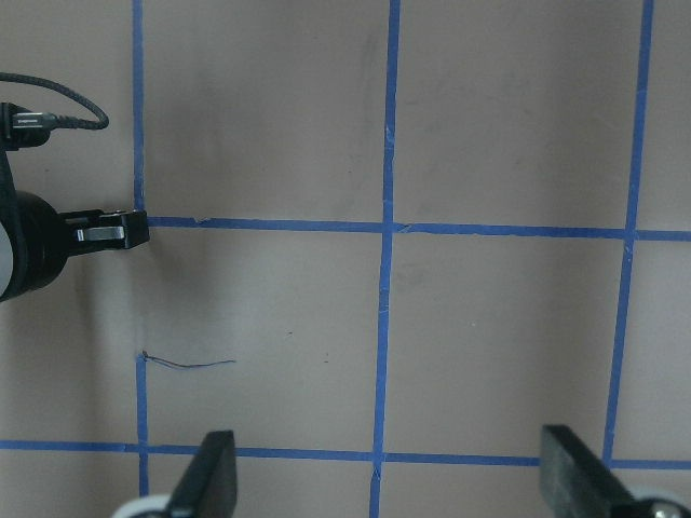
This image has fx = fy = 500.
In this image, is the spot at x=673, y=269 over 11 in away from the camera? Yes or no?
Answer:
Yes.
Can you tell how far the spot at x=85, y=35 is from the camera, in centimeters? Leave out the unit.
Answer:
48
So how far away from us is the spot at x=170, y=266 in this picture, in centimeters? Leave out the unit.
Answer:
50
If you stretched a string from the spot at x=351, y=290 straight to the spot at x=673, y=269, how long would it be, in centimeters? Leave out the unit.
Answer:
32
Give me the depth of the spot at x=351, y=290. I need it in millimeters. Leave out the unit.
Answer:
506
